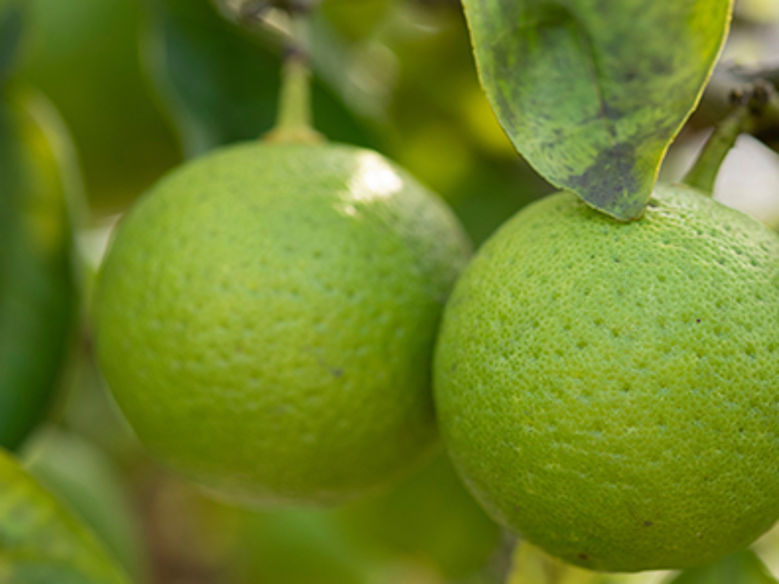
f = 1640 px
the depth at the green citrus fruit at (636, 381)? (Unit: cm) Roughly is fine. Approximately 24 cm
Distance of the fruit stem at (294, 91) relative to the green citrus fruit at (636, 381)? (Unit: cm) Roughly is fine. Approximately 11 cm
How far is pixel (405, 427) from pixel (484, 328)? (Unit: cm) Roughly is fine. Approximately 4 cm
depth from camera for pixel (312, 358)
(Unit: cm) Roughly is fine. Approximately 27 cm
